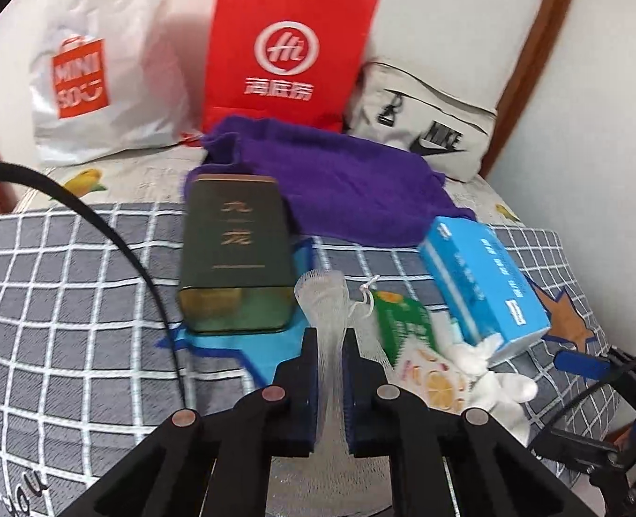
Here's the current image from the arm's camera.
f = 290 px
quick q: the spot at (487, 72) farther from cam than the purple towel near (342, 182)? Yes or no?
Yes.

Give the pixel coordinates of the grey Nike pouch.
(426, 125)

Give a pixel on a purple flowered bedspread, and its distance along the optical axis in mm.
I'd need a view that shows the purple flowered bedspread, and this one doesn't.

